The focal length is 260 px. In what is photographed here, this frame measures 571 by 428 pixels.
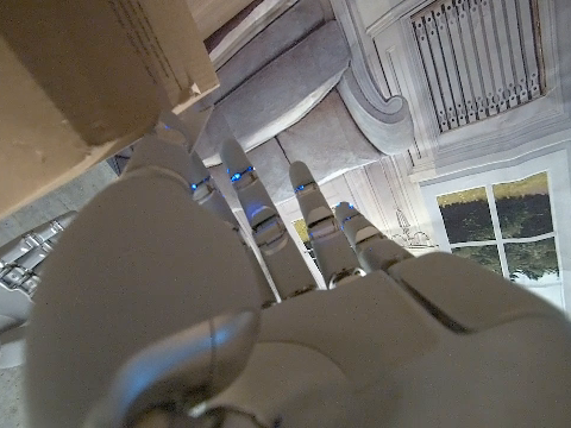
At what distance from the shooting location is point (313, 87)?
1.740 ft

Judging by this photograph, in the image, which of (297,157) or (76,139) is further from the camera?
(297,157)

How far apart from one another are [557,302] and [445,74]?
0.506 m

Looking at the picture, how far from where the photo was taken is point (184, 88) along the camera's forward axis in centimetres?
16.9

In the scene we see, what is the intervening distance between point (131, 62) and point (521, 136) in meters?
0.567

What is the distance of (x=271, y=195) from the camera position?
0.688 m

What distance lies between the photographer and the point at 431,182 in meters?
0.554

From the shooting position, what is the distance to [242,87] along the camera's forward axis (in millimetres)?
571

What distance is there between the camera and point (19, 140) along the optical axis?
98 millimetres

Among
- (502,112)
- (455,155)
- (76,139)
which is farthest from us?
(455,155)

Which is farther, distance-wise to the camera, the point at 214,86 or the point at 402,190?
the point at 402,190

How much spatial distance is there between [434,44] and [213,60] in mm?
408

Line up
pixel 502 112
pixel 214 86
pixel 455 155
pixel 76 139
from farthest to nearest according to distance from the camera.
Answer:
pixel 455 155 > pixel 502 112 > pixel 214 86 > pixel 76 139

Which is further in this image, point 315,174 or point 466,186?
point 315,174

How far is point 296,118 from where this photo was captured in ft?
1.866

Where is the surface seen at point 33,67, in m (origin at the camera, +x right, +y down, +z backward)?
(-0.090, -0.048, -0.089)

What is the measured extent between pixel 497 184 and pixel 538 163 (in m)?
0.058

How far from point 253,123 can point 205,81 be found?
41.5 centimetres

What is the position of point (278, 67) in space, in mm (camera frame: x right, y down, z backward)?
(-15, -265, -529)

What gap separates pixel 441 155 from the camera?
20.42 inches

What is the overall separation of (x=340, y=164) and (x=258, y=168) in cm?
19.6

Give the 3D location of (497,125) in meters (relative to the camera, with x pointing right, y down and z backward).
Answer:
(0.343, -0.132, -0.462)

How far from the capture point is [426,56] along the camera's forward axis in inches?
17.69
